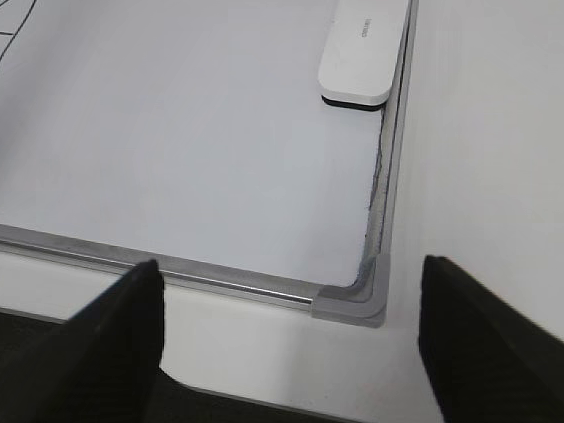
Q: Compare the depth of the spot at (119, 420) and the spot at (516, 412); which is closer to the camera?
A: the spot at (516, 412)
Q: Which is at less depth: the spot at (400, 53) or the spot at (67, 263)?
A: the spot at (67, 263)
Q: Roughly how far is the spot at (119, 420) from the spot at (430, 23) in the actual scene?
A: roughly 48 cm
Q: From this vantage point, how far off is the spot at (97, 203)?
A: roughly 39 cm
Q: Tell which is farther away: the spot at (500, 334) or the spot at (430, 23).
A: the spot at (430, 23)
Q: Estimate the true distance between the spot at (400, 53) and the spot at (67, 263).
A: roughly 33 cm
